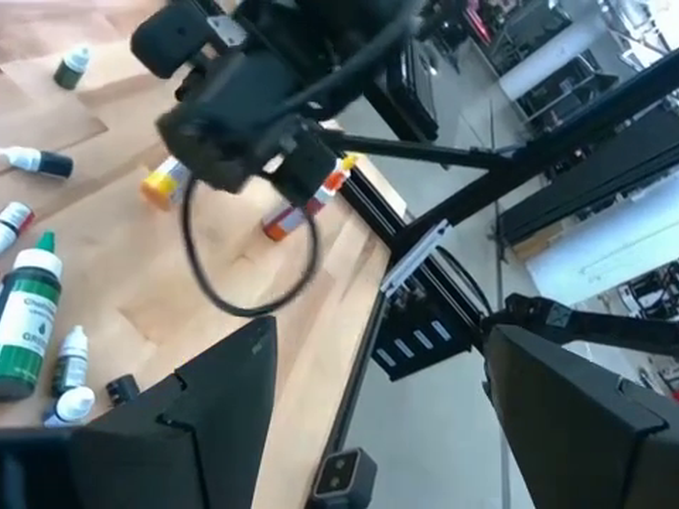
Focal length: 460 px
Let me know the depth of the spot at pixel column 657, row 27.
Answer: 3.96 metres
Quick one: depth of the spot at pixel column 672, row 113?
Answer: 3.27 metres
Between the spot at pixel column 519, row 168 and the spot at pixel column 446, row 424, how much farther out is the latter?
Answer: 1.43 metres
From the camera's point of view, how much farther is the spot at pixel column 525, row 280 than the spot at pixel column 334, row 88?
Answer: 3.59 metres
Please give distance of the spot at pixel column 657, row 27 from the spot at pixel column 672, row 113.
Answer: 1.24 metres
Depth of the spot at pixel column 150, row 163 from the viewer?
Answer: 0.46 metres
